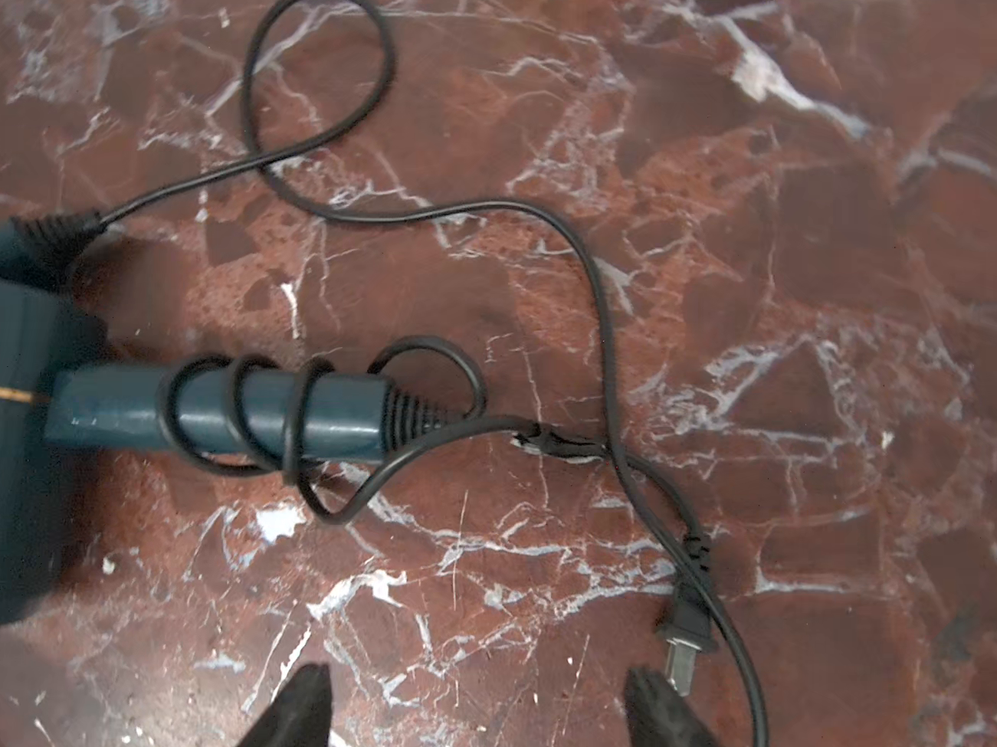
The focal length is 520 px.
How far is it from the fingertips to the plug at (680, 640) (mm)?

126 millimetres

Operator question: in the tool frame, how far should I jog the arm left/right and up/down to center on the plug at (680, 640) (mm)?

right: 75 millimetres / down: 73 millimetres

